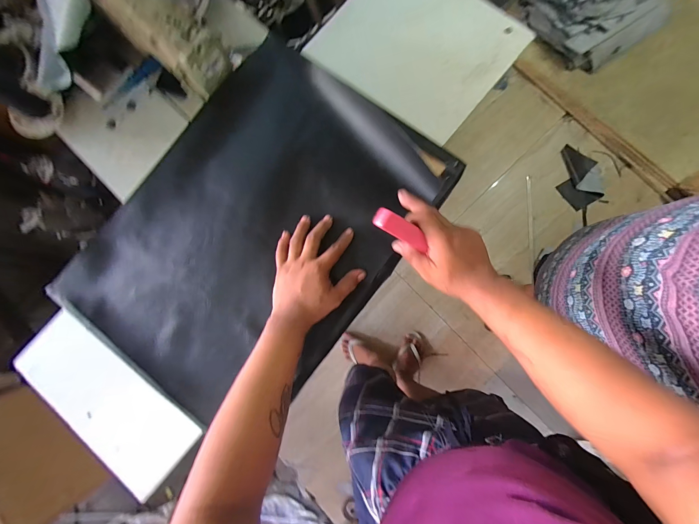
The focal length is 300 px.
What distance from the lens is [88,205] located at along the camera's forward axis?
1.448 m

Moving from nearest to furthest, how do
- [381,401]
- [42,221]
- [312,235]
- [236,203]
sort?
[312,235] < [236,203] < [381,401] < [42,221]

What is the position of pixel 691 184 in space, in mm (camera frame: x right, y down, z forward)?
(1483, -335, 1280)

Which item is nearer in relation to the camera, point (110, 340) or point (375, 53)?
point (110, 340)

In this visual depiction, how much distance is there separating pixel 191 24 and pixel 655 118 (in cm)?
191.9

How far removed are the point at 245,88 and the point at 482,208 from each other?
3.790 ft

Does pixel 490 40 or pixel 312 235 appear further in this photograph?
pixel 490 40

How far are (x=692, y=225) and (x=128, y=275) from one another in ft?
2.879

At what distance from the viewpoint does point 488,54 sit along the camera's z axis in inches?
26.19

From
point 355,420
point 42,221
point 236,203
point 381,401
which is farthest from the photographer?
point 42,221

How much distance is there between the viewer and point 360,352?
4.160 ft

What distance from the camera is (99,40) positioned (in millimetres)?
692

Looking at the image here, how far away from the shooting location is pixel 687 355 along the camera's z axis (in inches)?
15.19

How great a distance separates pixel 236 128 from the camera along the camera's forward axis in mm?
529

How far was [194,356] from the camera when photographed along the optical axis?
49.6cm

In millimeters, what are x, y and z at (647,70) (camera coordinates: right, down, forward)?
(1373, -881, 1361)

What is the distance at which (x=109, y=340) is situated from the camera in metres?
0.516

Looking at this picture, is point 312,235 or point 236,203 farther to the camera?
point 236,203

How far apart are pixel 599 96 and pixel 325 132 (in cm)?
160.4

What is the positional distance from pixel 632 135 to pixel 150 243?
1.967 metres

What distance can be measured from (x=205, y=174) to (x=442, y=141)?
49.5cm

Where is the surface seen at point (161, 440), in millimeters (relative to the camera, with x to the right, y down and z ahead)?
(-558, 530, 875)

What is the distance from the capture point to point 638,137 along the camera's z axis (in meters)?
1.378
